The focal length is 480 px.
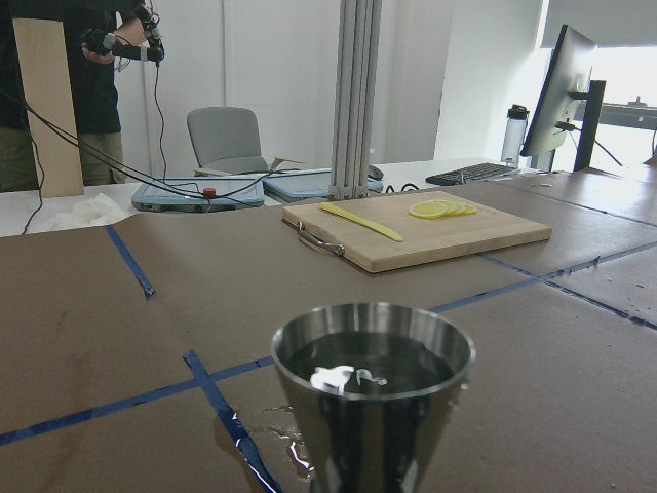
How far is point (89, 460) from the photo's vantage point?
10.82 inches

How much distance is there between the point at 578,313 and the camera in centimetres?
48.5

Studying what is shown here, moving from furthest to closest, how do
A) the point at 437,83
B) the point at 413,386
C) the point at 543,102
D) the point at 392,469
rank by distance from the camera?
the point at 437,83
the point at 543,102
the point at 413,386
the point at 392,469

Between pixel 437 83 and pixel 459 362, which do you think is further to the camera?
pixel 437 83

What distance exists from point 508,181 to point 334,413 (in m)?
1.045

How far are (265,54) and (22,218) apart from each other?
77.98 inches

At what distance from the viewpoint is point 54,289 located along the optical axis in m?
0.477

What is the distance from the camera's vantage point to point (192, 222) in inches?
27.34

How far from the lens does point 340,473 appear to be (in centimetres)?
16.2

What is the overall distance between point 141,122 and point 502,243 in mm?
2218

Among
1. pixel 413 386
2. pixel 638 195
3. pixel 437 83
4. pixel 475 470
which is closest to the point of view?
pixel 413 386

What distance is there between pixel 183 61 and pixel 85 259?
7.124 ft

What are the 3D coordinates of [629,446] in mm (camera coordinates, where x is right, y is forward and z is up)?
(195, 308, -128)

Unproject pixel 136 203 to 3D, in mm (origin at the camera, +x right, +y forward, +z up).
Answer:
(-431, 1067, 101)

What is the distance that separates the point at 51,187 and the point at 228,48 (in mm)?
1672

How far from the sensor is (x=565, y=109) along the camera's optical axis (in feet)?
4.428

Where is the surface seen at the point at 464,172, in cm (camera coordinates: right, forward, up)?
(45.8, 161.6, 26.1)

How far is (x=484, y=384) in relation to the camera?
0.364 meters

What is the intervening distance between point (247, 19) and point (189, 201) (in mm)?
1857

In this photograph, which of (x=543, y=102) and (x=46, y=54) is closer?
(x=46, y=54)

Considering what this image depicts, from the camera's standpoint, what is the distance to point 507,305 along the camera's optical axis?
0.494 m

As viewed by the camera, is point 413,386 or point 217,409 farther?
point 217,409

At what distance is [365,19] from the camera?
74.6 cm
